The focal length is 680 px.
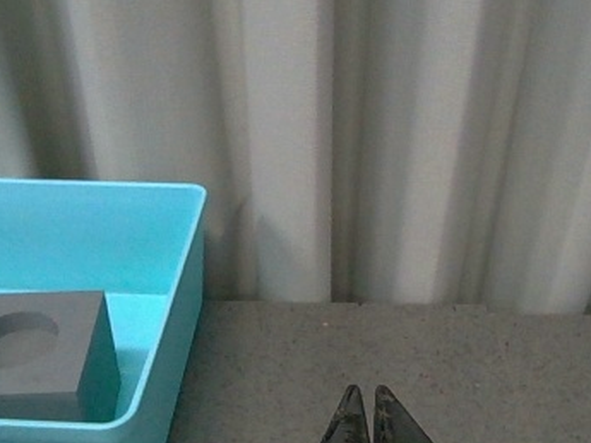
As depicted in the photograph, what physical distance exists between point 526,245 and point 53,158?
394 mm

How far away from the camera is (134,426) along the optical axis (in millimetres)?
317

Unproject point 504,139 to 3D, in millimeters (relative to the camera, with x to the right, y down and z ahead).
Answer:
(164, -64, 538)

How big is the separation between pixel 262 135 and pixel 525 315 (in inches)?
10.01

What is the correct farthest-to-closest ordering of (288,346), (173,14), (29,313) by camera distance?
(288,346) → (173,14) → (29,313)

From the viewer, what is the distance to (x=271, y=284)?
56.8 centimetres

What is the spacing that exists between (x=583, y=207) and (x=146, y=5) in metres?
0.350

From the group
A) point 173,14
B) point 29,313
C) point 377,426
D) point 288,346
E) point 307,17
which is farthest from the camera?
point 288,346

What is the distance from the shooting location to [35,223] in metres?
0.526

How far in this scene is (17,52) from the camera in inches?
19.50

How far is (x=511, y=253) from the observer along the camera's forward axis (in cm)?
58.1

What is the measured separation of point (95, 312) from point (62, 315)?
0.019 metres

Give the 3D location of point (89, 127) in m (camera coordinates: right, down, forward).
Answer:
(-0.153, -0.070, 0.511)

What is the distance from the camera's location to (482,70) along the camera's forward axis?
473 mm

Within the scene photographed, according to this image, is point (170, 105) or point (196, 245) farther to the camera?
point (170, 105)

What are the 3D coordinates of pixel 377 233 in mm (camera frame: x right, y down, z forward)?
(68, 10, 563)

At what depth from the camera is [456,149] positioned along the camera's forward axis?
1.619 feet

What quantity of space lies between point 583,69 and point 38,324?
1.327 feet

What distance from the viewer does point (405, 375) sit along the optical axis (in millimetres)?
484

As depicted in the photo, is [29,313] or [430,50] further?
[430,50]

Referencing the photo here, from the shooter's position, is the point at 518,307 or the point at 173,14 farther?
the point at 518,307

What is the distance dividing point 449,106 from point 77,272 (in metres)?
0.314

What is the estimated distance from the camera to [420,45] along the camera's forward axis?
1.552 ft
